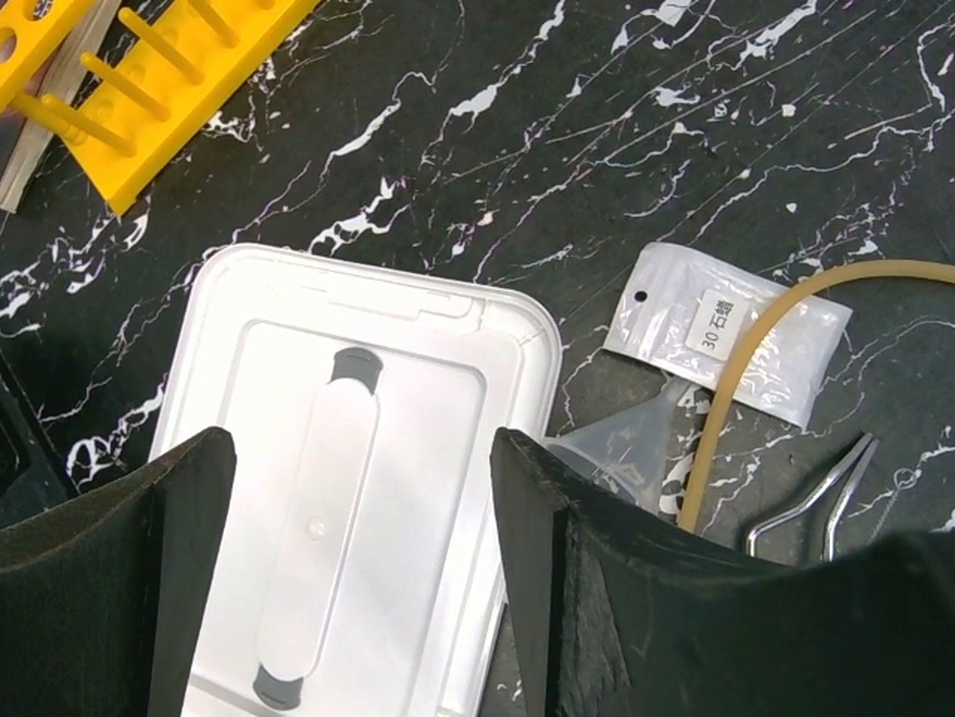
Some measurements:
Does a tool sliding straight from the white lid at (361, 369) to the white packet at (691, 302) move toward the image's right edge?
Answer:
yes
Right or left: which direction should I push the white packet at (691, 302) to close its gap with the photo's centre line?
Answer:
left
